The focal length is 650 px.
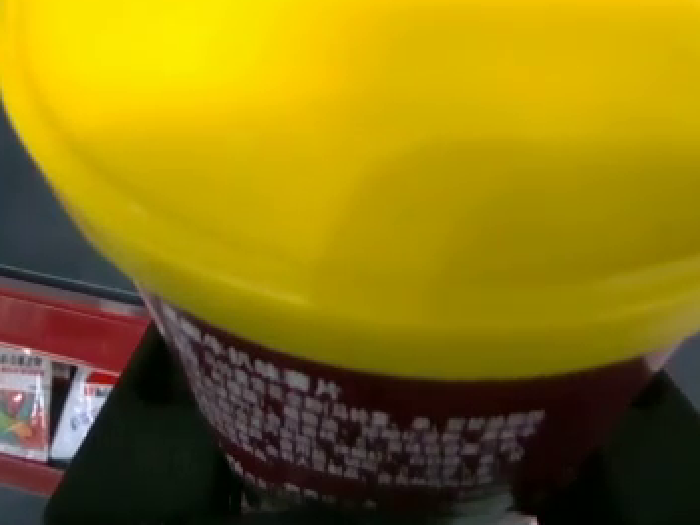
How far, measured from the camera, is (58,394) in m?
0.709

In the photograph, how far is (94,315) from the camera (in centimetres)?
32.9

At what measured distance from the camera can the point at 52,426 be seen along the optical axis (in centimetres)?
70.1

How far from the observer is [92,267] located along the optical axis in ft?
1.118

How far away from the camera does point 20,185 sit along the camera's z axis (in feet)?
1.222

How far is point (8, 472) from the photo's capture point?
70.4 cm

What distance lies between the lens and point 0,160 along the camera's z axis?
1.264ft
